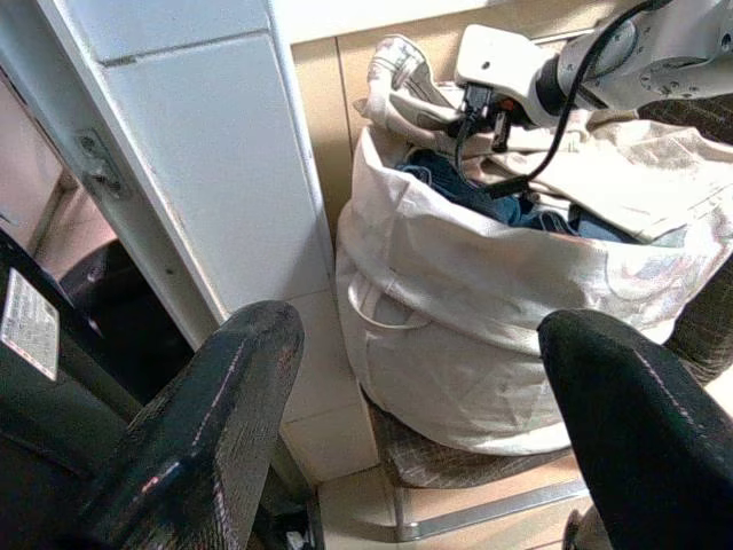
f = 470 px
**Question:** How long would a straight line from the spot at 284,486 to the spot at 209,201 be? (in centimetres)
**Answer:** 60.9cm

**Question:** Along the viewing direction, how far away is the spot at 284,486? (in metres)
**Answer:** 0.818m

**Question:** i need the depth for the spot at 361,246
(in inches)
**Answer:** 16.0in

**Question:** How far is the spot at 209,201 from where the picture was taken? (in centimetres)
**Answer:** 39.0cm

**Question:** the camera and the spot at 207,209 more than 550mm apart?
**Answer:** no

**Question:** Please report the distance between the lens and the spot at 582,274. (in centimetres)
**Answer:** 34.4cm

